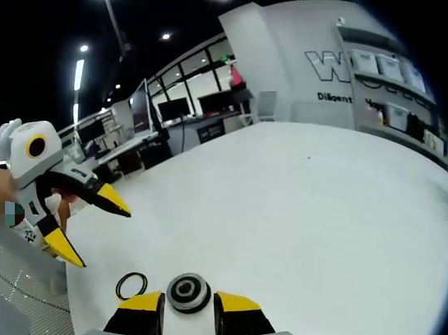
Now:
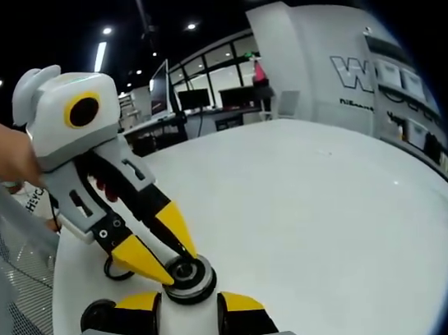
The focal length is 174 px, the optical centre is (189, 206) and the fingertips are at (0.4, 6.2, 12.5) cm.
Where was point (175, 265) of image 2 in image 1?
[177, 283]
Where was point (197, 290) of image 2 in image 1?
[195, 302]
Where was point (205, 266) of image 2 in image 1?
[201, 282]
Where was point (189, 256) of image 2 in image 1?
[187, 276]
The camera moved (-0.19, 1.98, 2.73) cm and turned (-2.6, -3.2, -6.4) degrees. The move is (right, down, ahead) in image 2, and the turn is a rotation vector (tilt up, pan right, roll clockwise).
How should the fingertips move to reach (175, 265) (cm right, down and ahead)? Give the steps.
Match in image 1: (177, 283)
Lens distortion: small
With the camera's turn undone = (177, 283) rotated by (2.6, 3.2, 6.4) degrees = (179, 272)
Shift in y = 272 - 265 = 7 px, too small to triangulate
Estimated depth ~ 13.6 cm
Right of the camera ~ -1.2 cm
Down from the camera ~ 4.8 cm
From the fingertips = (right, down, depth) - fingertips = (-1.2, 4.8, 13.6) - (0.4, 6.2, 12.5) = (-1.6, -1.4, 1.1) cm
Between the fingers? maybe
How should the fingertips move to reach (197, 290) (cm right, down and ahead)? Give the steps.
Match in image 1: (195, 302)
Lens distortion: too large to triangulate
Estimated depth ~ 11.6 cm
Right of the camera ~ 0.6 cm
Down from the camera ~ 6.1 cm
From the fingertips = (right, down, depth) - fingertips = (0.6, 6.1, 11.6) - (0.4, 6.2, 12.5) = (0.2, -0.1, -0.9) cm
Between the fingers? yes
